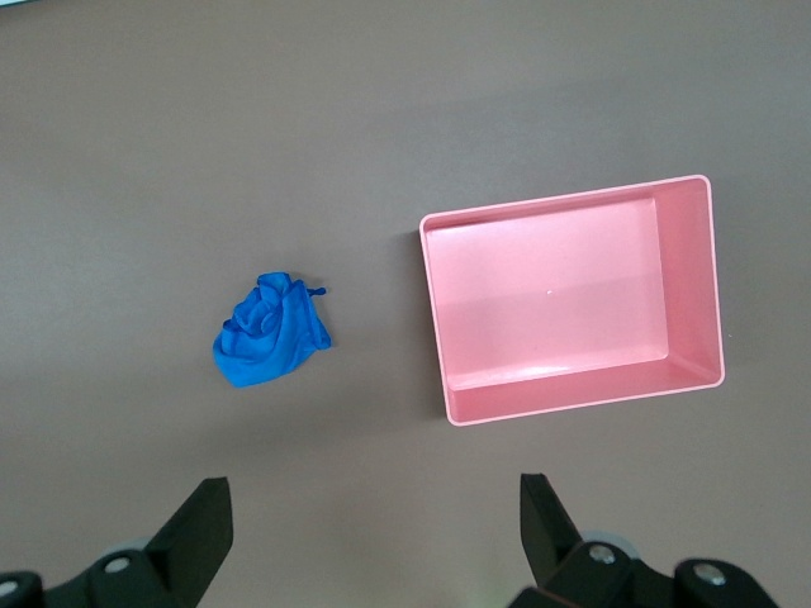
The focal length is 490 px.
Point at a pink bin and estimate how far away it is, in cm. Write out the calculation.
Location: (691, 285)
Endpoints: (434, 322), (716, 280)
Size in pixels = sqrt((716 - 434)^2 + (322 - 280)^2) = 285 px
True size ≈ 32.9 cm
Depth = focal length * true size / size in pixels = 490 * 32.9 / 285 = 56.6 cm
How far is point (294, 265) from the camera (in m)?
0.630
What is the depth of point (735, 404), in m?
0.653
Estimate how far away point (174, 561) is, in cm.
11.5
